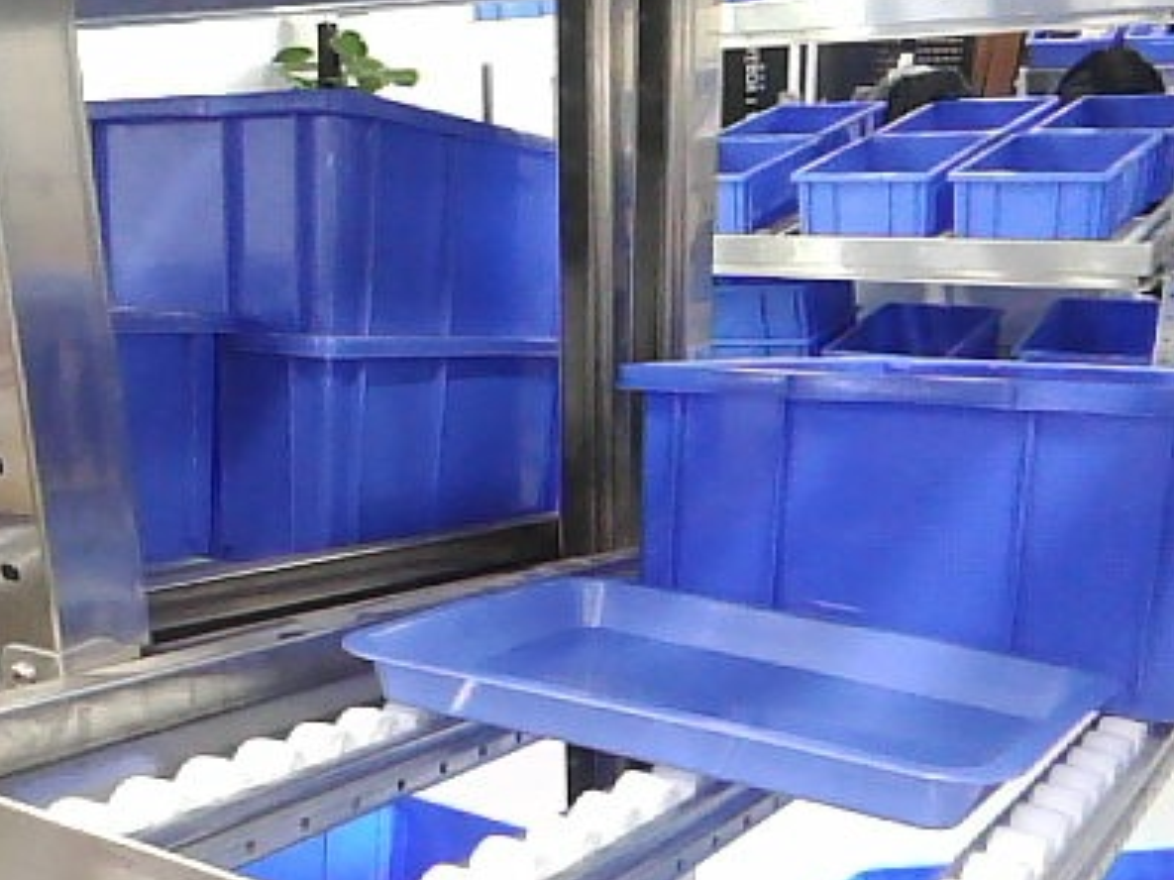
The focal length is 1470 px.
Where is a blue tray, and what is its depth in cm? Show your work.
Position in the image: (741, 694)
Endpoints: (402, 618), (1044, 757)
Span in the image = √((1044 − 402)² + (757 − 618)²) = 657 px
Real span ≈ 32.8 cm
Distance = focal length × real span ÷ span in the image = 1470 × 32.8 ÷ 657 = 73.4 cm
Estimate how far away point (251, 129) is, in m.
0.95
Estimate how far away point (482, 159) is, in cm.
104.2
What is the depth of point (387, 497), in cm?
101.8
